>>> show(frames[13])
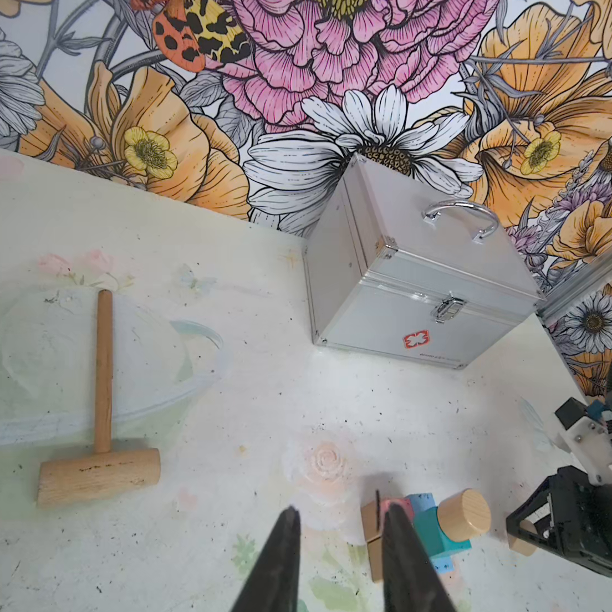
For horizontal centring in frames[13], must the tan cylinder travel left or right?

Left.

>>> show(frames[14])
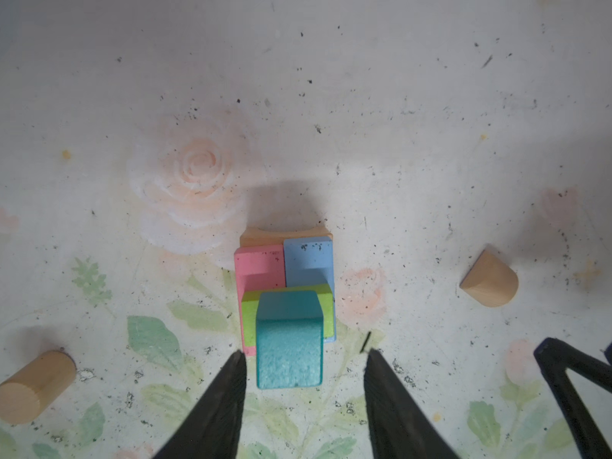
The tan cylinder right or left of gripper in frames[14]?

Left.

